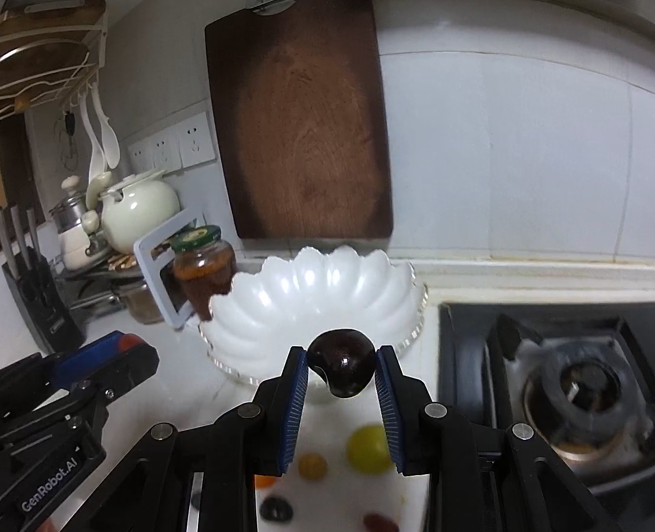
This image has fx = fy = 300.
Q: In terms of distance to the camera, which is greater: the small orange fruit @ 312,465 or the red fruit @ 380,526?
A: small orange fruit
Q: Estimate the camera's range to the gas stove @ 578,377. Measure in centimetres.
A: 19
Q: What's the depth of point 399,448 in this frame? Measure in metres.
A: 0.06
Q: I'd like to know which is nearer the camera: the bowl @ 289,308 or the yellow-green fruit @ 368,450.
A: yellow-green fruit
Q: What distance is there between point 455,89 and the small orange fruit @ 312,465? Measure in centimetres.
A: 47
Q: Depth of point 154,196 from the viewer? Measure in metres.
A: 0.44
